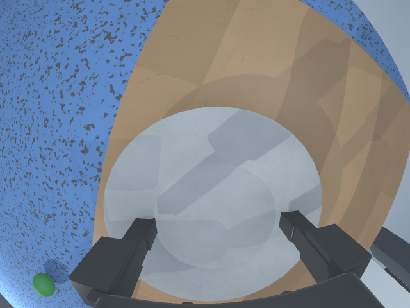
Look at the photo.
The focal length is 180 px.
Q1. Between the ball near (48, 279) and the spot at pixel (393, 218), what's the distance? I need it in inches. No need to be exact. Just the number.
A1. 94

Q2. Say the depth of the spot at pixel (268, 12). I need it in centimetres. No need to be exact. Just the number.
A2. 11

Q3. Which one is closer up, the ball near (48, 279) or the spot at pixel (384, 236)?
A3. ball near (48, 279)

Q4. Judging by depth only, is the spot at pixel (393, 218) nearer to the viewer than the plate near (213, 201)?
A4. no

